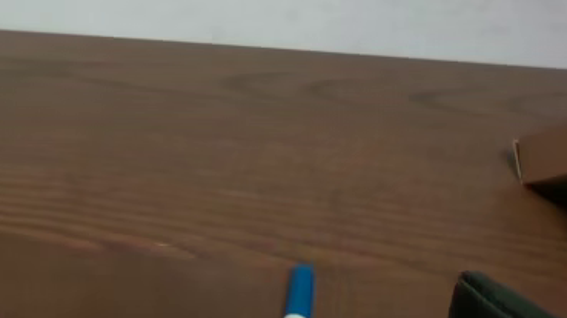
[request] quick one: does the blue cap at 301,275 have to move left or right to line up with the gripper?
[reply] left
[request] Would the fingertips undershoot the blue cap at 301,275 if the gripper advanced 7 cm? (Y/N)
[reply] Y
